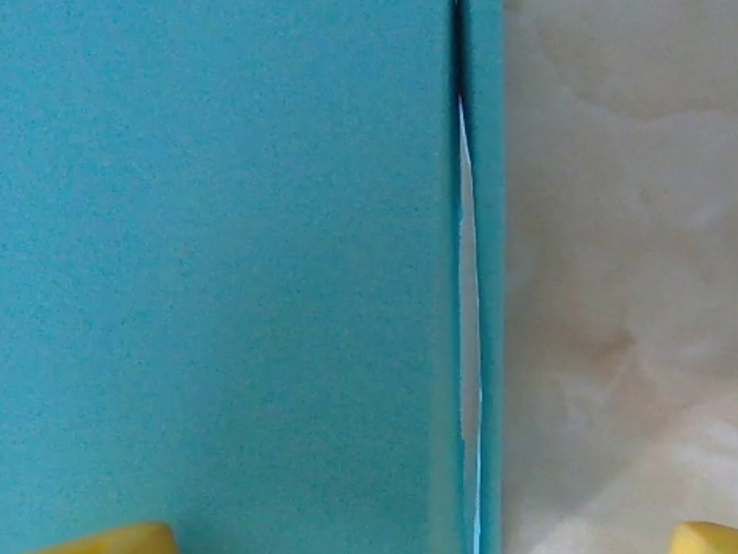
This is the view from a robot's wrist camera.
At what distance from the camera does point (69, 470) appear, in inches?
4.1 inches

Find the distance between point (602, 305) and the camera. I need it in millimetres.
122 millimetres

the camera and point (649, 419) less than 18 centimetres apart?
yes

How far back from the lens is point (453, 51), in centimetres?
10.1 centimetres

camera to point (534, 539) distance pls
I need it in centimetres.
13.0 centimetres

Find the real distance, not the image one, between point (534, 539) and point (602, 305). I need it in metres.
0.054 metres

